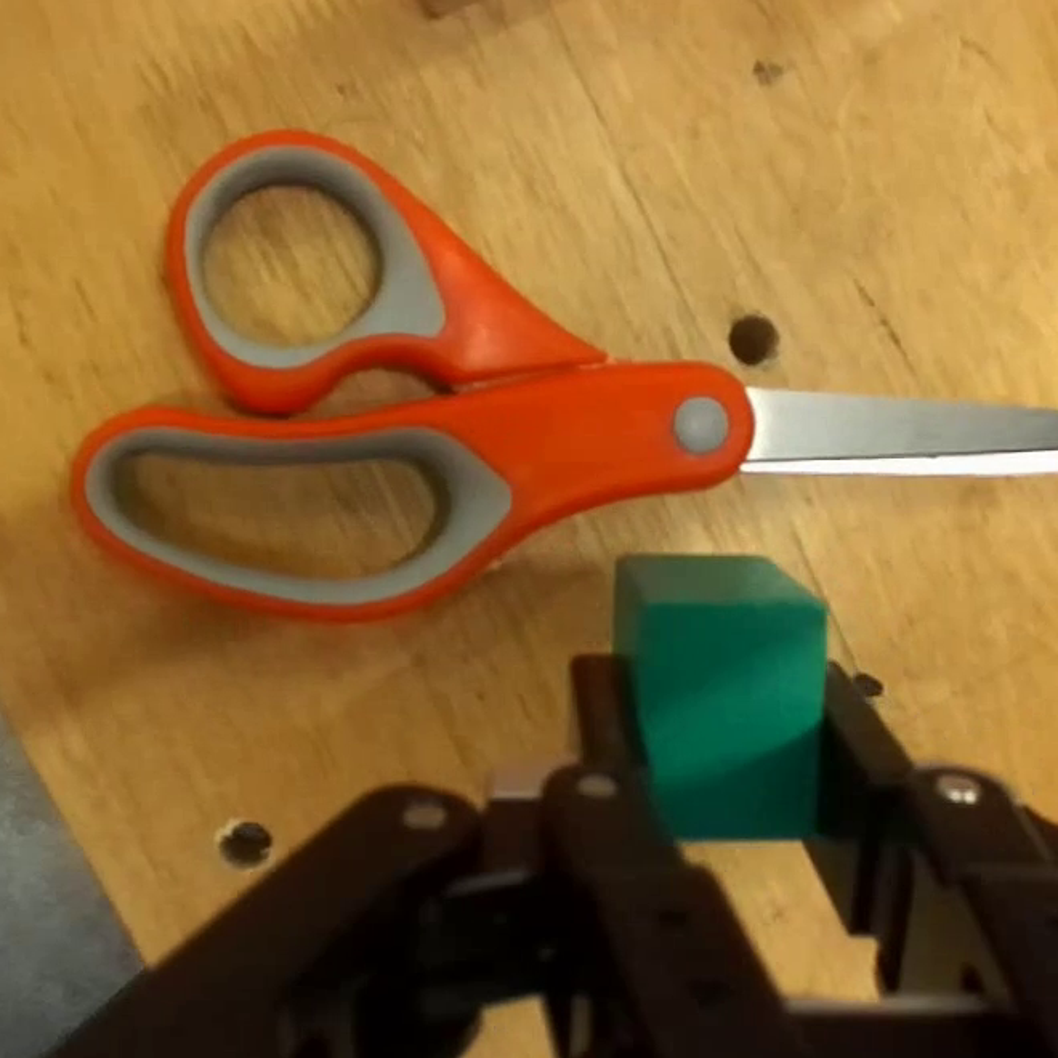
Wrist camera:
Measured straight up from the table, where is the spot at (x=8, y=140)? 0.000m
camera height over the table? 0.211m
